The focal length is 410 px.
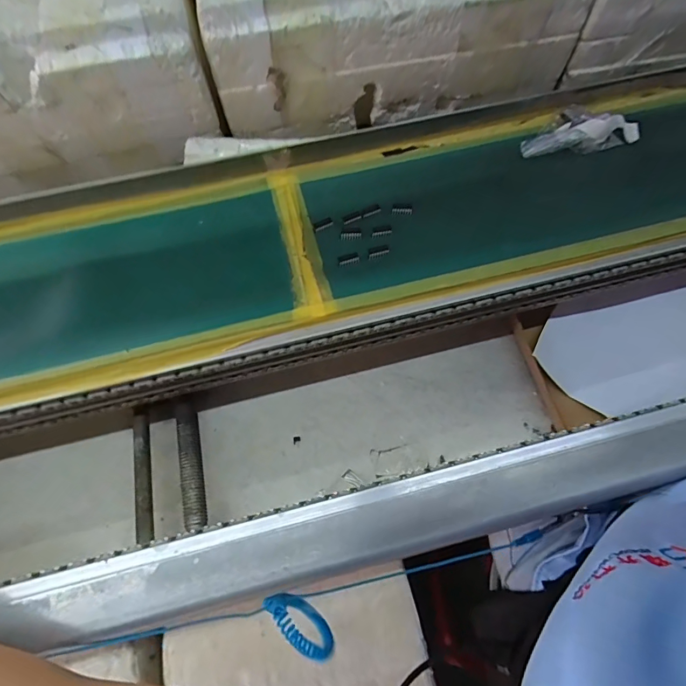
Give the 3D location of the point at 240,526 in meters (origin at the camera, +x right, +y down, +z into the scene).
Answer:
(-0.072, 0.129, 0.285)

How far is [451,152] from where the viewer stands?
0.439 meters

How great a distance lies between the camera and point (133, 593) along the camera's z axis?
0.870 ft

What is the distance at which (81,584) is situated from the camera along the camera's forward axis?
0.877ft

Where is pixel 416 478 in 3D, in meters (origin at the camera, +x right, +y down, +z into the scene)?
(0.054, 0.099, 0.298)

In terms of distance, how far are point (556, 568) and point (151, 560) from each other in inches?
14.75

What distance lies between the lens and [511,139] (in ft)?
1.449

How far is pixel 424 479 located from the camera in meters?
0.294

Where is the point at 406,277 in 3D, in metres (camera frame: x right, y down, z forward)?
(0.056, -0.058, 0.359)

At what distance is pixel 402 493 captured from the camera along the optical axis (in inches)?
11.34

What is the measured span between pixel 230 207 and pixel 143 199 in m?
0.095

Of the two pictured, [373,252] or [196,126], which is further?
[196,126]

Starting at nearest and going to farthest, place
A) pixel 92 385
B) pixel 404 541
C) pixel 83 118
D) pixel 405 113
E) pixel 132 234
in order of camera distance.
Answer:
1. pixel 404 541
2. pixel 92 385
3. pixel 132 234
4. pixel 83 118
5. pixel 405 113

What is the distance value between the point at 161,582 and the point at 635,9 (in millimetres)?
766

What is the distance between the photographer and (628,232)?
37.6 cm

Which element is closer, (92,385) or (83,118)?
(92,385)

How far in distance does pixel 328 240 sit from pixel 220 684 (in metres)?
0.478

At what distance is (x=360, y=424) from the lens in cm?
42.3

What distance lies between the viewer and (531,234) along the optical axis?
417 millimetres

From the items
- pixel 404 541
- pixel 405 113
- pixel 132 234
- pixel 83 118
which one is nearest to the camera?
pixel 404 541

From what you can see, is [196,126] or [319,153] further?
[196,126]

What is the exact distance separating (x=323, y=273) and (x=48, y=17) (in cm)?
43.8

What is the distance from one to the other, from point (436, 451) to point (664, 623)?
236 millimetres
